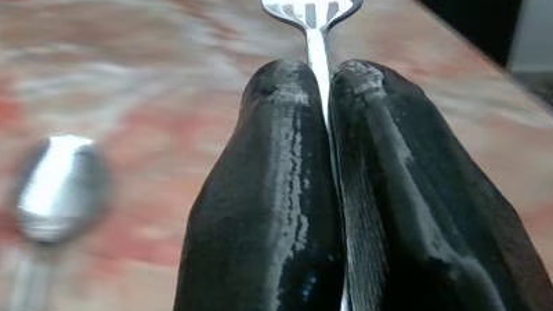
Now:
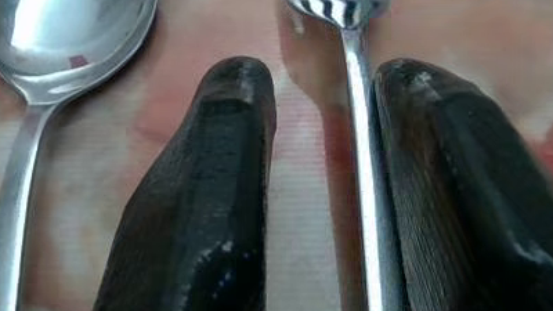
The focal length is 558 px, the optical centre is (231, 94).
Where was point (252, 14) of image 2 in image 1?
[153, 200]
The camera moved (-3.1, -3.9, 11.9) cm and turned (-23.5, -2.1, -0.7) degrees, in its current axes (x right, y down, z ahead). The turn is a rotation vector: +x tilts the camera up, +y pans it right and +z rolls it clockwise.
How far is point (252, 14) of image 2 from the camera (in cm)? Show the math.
Same point in image 1: (153, 200)
Lens distortion: small
With the camera's turn undone = (153, 200) rotated by (23.5, 2.1, 0.7) degrees = (174, -33)
Parallax in x = 174 - 252 = -78 px
Pixels from centre = 174 - 231 = -57 px
Depth = (focal length × move right - pixels from centre × move ahead) / parallax = (558 × (-3.1) - (-57) × 11.9) / (-78) = (-1729.8 - (-678.3)) / (-78) = -1051.5 / (-78) = 13.5 cm
